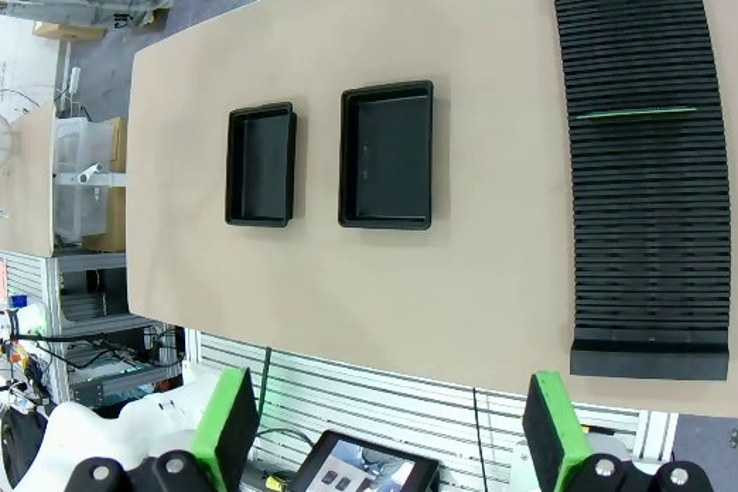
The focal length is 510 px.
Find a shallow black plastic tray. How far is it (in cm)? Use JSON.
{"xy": [388, 120], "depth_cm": 67.7}
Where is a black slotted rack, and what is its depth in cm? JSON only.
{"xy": [642, 92], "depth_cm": 48.7}
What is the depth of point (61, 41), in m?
2.999
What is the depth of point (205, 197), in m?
0.882
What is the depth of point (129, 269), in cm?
103.7
